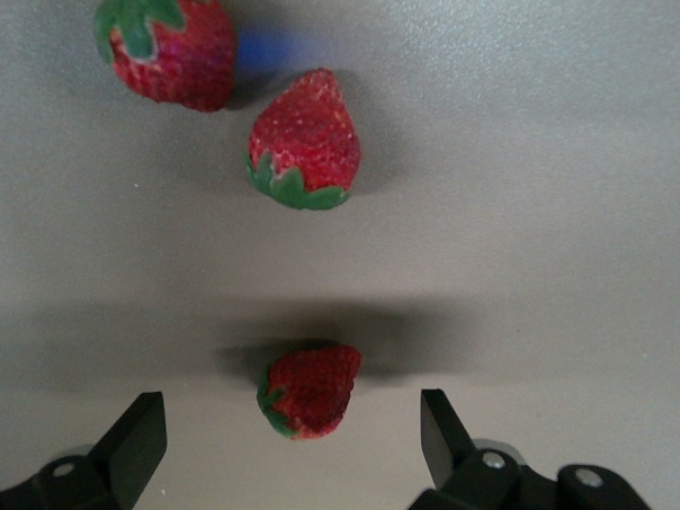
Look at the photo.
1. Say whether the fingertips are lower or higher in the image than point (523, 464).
higher
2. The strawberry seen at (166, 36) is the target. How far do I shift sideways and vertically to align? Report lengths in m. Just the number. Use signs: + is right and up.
(-0.023, 0.111)
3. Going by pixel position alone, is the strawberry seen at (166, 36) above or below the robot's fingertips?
above
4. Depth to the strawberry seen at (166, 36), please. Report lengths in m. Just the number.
0.093
